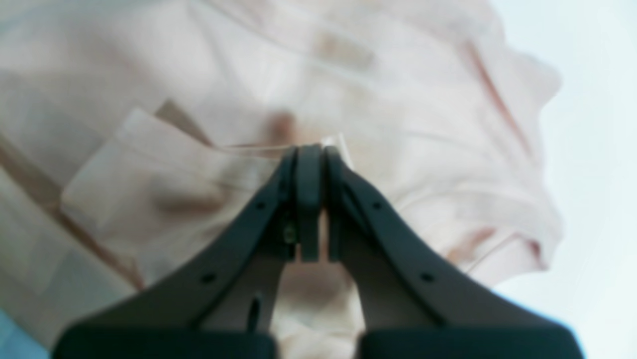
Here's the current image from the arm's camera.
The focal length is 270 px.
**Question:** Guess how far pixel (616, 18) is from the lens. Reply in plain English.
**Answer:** Pixel (616, 18) sits about 21.8 centimeters away.

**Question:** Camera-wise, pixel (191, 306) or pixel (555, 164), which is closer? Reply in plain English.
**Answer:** Should be pixel (191, 306).

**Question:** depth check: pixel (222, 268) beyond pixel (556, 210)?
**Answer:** No

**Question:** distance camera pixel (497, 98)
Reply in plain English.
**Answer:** Looks like 18.8 centimeters.

